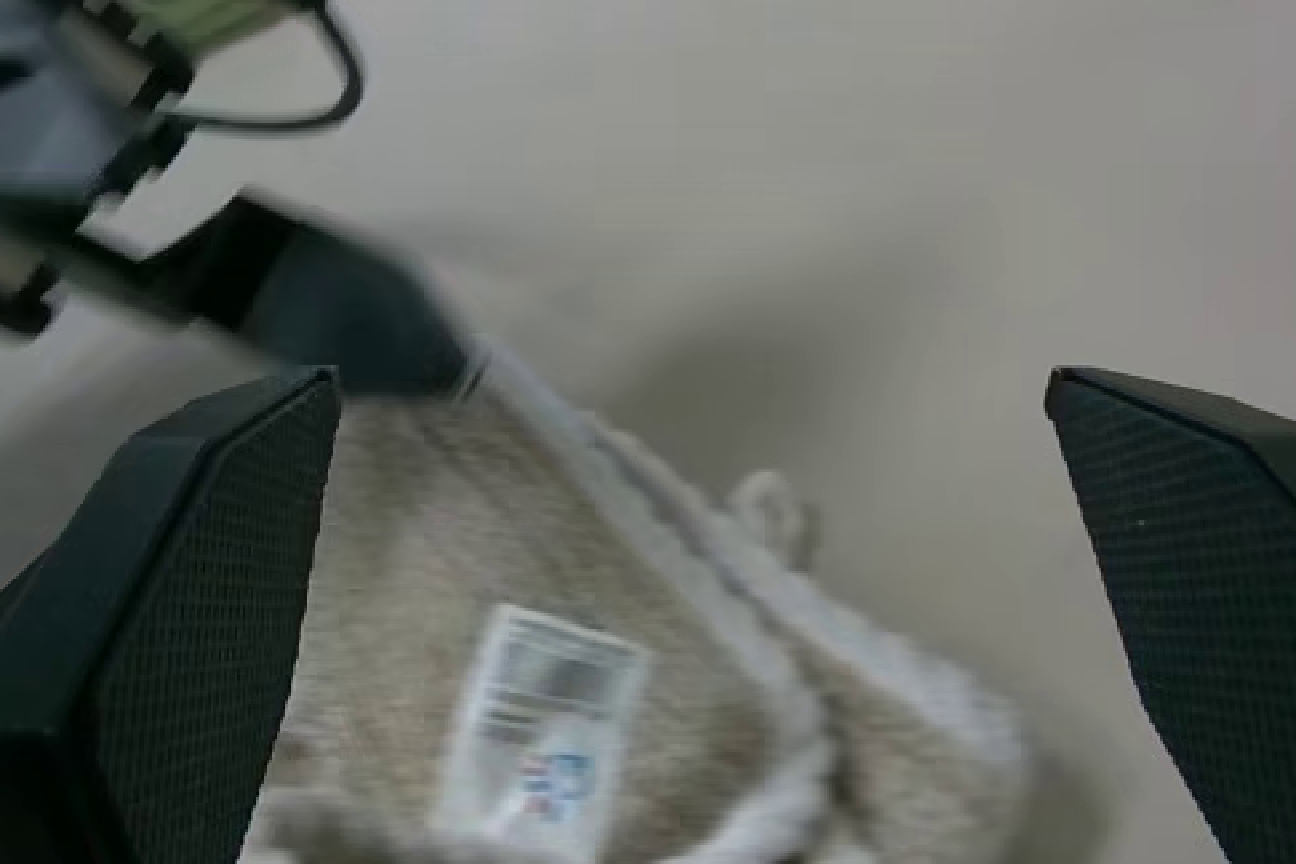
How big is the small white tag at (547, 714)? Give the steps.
True size ≈ 4.2 cm
Edges: (514, 840), (571, 626)
Apparent size = √((571 - 514)² + (840 - 626)²) = 221 px
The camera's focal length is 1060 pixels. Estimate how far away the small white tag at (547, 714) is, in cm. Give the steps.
Distance = focal length · true size / apparent size = 1060 · 4.2 / 221 = 20.1 cm
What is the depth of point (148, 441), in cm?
7.7
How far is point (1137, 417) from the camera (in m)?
0.087
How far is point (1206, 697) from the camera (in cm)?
7.8
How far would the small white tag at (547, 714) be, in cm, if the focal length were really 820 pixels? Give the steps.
Distance = focal length · true size / apparent size = 820 · 4.2 / 221 = 15.6 cm
